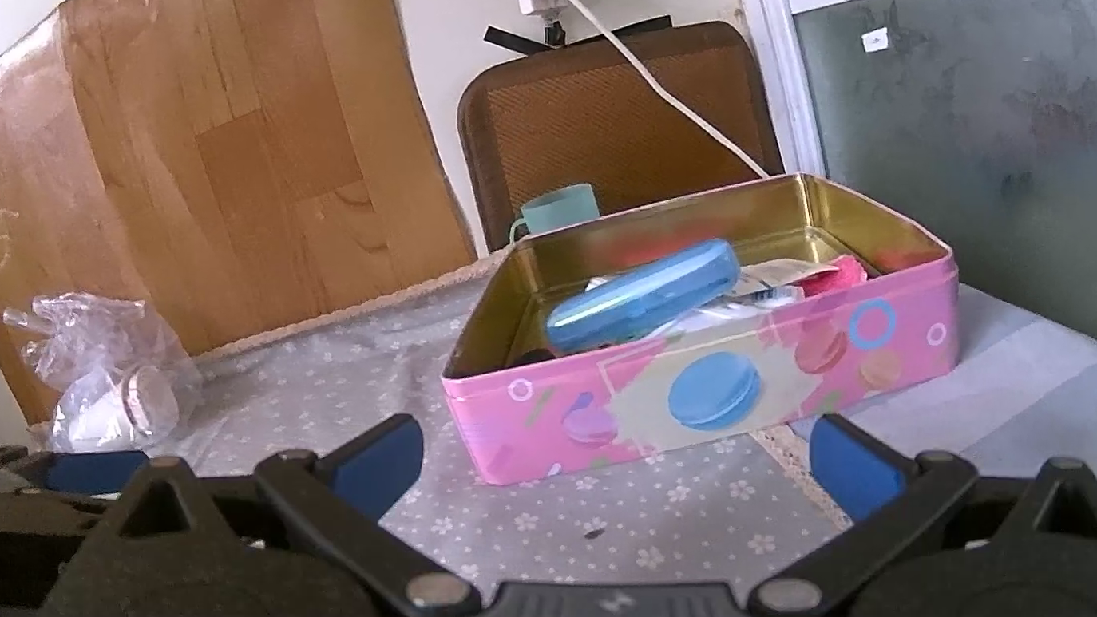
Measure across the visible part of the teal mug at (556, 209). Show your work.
Actual span ~ 9.3 cm
Edges: (515, 221), (595, 198)
Span in the image = sqrt((595 - 515)**2 + (221 - 198)**2) = 83 px
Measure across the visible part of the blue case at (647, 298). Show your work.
Actual span ~ 14.7 cm
Edges: (547, 341), (737, 260)
Span in the image = sqrt((737 - 547)**2 + (341 - 260)**2) = 207 px
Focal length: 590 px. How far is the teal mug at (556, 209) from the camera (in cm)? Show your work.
Distance = focal length * actual span / span in the image = 590 * 9.3 / 83 = 66.1 cm
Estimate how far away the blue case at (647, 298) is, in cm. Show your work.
Distance = focal length * actual span / span in the image = 590 * 14.7 / 207 = 41.9 cm
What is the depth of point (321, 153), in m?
0.596
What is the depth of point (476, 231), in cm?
67.2
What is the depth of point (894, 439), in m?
0.270
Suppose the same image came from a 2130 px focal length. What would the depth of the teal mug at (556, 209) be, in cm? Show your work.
Distance = focal length * actual span / span in the image = 2130 * 9.3 / 83 = 238.7 cm
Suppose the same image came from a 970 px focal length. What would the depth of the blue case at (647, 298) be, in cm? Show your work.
Distance = focal length * actual span / span in the image = 970 * 14.7 / 207 = 68.9 cm
